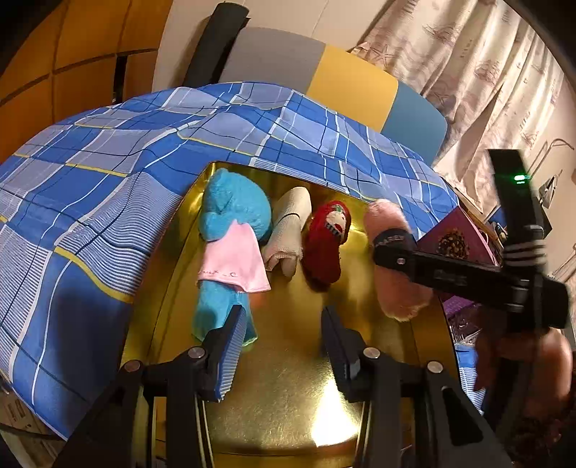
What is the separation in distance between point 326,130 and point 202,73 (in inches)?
27.88

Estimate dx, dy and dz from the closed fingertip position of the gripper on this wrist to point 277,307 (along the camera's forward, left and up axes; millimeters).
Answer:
(65, 5, -16)

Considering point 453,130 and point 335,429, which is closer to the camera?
point 335,429

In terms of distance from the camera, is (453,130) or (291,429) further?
(453,130)

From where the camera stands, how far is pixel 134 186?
22.5 centimetres

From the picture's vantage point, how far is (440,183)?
0.64m

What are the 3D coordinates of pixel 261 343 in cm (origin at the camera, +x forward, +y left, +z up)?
(17.0, 1.8, -7.5)

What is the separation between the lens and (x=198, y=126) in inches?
14.88

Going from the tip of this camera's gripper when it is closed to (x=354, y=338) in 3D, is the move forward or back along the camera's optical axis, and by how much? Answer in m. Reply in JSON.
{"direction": "back", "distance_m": 0.045}

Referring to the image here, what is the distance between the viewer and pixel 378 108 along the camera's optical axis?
77.4cm

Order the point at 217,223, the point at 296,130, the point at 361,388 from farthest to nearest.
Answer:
the point at 296,130 → the point at 217,223 → the point at 361,388

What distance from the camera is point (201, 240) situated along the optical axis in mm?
218

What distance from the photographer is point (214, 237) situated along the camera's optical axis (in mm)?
154

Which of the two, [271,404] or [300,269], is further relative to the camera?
[300,269]

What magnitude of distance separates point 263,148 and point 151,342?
1.235 ft

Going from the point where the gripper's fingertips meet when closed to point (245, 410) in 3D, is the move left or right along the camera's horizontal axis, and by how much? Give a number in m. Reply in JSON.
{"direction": "left", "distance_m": 0.027}

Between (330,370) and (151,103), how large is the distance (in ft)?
2.36

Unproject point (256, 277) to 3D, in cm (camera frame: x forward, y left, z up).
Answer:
(17.7, 2.1, -2.1)

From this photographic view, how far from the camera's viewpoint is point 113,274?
15.8cm

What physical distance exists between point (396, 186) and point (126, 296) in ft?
2.36

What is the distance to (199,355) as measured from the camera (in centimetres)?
7.5

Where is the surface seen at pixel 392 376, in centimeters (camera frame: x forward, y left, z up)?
(6.0, -3.7, -4.3)

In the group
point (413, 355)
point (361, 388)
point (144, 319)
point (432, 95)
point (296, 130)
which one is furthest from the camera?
point (432, 95)

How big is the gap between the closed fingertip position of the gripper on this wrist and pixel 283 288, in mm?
80

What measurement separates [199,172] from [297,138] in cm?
31.8

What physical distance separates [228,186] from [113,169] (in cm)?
23.1

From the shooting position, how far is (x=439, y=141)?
2.785ft
